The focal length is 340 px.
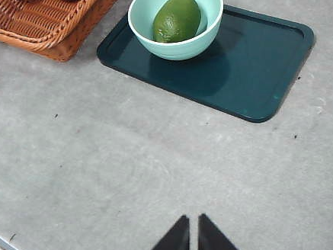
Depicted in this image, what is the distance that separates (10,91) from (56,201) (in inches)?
7.66

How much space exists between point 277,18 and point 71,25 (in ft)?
0.91

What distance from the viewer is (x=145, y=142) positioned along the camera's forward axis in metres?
0.42

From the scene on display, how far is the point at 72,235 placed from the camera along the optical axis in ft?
1.21

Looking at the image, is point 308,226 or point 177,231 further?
point 308,226

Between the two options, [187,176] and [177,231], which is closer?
[177,231]

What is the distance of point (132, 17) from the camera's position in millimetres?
448

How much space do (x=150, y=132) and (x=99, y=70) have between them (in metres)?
0.14

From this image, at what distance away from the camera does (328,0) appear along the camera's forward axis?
0.49 metres

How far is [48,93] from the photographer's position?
0.49 meters

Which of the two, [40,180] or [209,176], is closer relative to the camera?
[209,176]

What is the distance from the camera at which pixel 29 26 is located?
1.839 ft

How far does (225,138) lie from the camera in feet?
1.31

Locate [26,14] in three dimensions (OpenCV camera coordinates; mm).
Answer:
(-221, -176, 579)

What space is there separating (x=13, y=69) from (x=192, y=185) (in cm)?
32.8

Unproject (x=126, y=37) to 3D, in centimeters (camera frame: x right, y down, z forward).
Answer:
(-5.8, -12.8, 52.0)

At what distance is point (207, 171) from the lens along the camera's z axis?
1.249 feet
